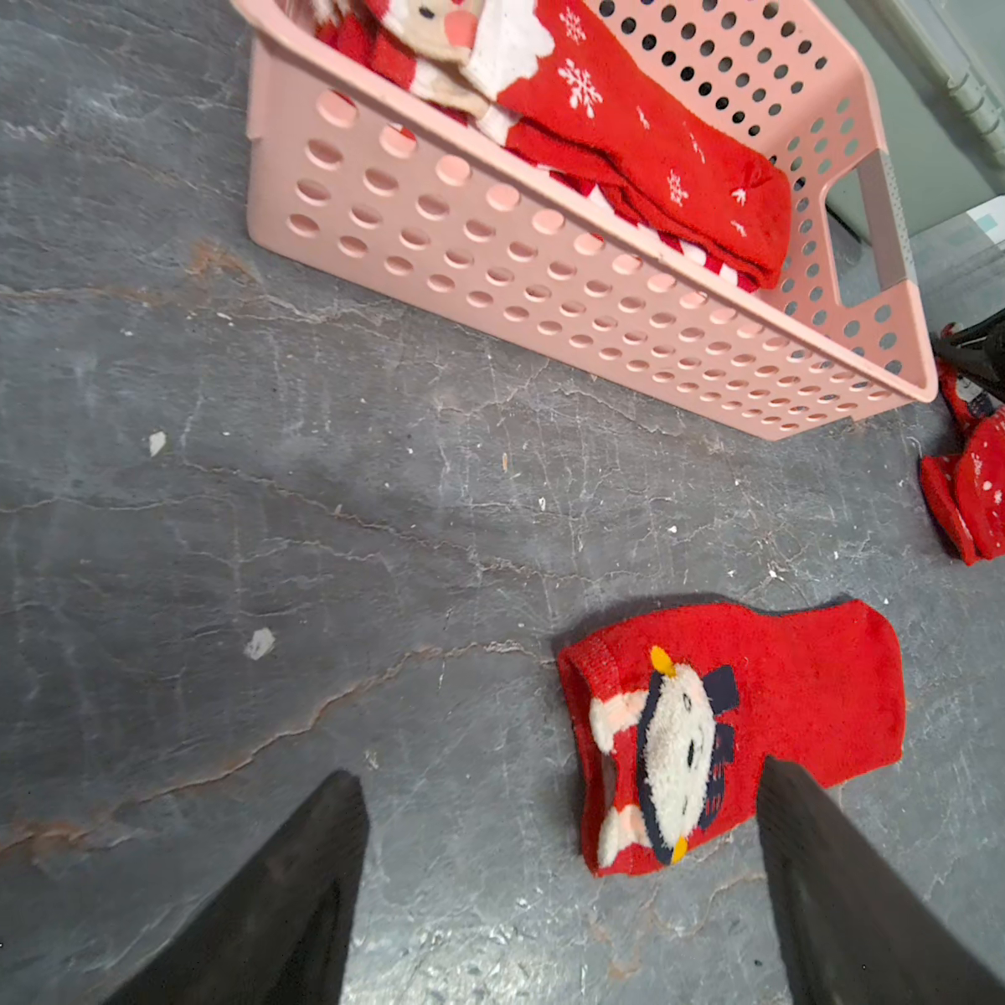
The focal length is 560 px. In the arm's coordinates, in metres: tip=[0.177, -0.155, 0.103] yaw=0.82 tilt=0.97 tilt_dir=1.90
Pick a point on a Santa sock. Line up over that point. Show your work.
Santa sock: at (698, 688)
Going straight down, the gripper lands at: (384, 762)
Offset right in the image ≈ 0.114 m
Offset up in the image ≈ 0.020 m
Image right, in the arm's axes = (cos(yaw), sin(yaw)) = (cos(0.82), sin(0.82)) = (0.682, 0.731)
Image up, in the arm's axes = (-sin(yaw), cos(yaw)) = (-0.731, 0.682)
Move = offset right × image right + offset up × image up = 0.114 × (0.682, 0.731) + 0.020 × (-0.731, 0.682) = (0.063, 0.097) m
Target = tip + move = (0.177, -0.155) + (0.063, 0.097) = (0.240, -0.058) m
Distance to move = √(0.063² + 0.097²) = 0.116 m
Lined up before moving (within 0.02 m)? 0.116 ≥ 0.02, so no
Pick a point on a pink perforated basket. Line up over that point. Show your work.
Pink perforated basket: at (385, 197)
Going straight down, the gripper lands at: (384, 762)
Offset right in the image ≈ -0.031 m
Offset up in the image ≈ 0.140 m
Image right, in the arm's axes = (cos(yaw), sin(yaw)) = (cos(0.82), sin(0.82)) = (0.682, 0.731)
Image up, in the arm's axes = (-sin(yaw), cos(yaw)) = (-0.731, 0.682)
Move = offset right × image right + offset up × image up = -0.031 × (0.682, 0.731) + 0.140 × (-0.731, 0.682) = (-0.123, 0.073) m
Target = tip + move = (0.177, -0.155) + (-0.123, 0.073) = (0.054, -0.082) m
Distance to move = √((-0.123)² + 0.073²) = 0.143 m
Lined up before moving (within 0.02 m)? 0.143 ≥ 0.02, so no
